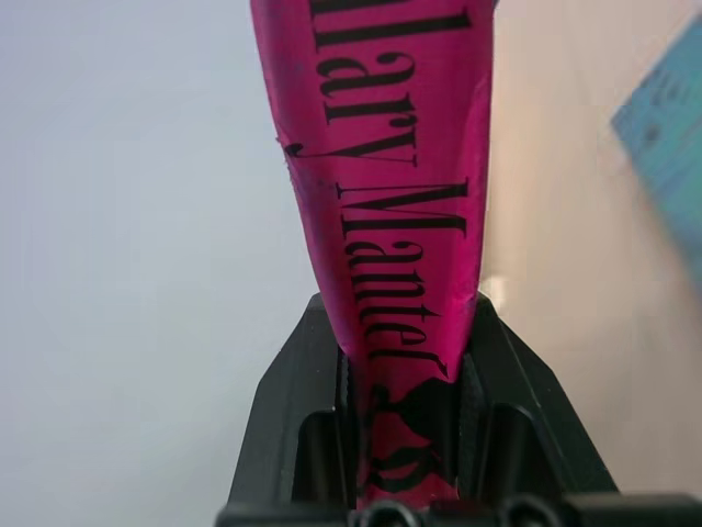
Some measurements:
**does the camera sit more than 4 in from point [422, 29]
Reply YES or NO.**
NO.

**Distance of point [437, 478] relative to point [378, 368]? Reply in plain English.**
The distance is about 1.0 in.

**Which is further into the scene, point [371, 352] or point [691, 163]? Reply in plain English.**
Point [691, 163] is the farther one.

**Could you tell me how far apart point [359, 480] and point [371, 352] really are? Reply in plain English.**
~1.1 in

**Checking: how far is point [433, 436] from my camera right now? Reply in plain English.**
Approximately 2.8 in.

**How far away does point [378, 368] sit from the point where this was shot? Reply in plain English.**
It's 2.6 in away.

